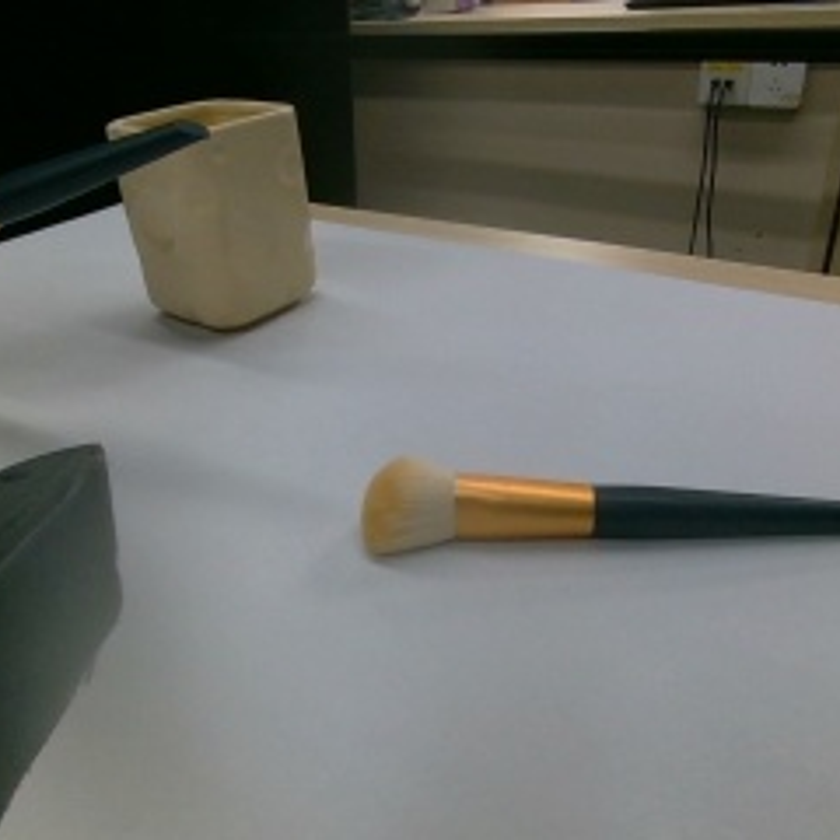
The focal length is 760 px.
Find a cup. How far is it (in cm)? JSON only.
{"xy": [218, 197], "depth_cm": 38.0}
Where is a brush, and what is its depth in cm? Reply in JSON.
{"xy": [435, 505], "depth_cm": 24.7}
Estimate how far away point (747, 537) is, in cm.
24.8
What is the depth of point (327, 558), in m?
0.25
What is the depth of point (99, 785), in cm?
18.7
